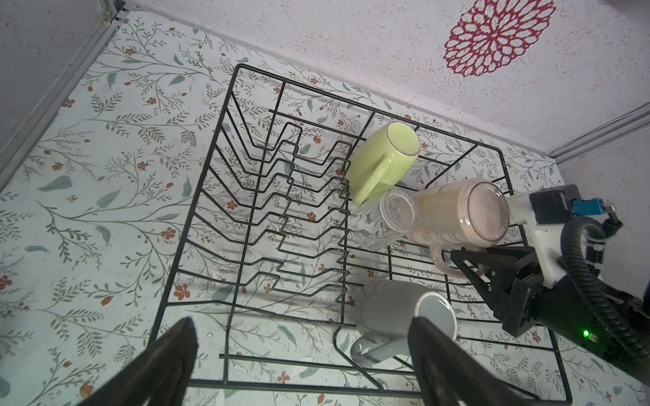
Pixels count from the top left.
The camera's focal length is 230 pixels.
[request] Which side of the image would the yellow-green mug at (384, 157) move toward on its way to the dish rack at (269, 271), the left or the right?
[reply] left
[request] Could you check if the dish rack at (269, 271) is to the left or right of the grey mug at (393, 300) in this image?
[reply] left
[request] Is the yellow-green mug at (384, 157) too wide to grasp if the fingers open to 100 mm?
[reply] no
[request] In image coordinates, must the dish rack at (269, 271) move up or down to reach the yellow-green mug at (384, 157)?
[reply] up
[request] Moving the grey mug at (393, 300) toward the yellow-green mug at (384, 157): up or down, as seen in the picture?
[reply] up
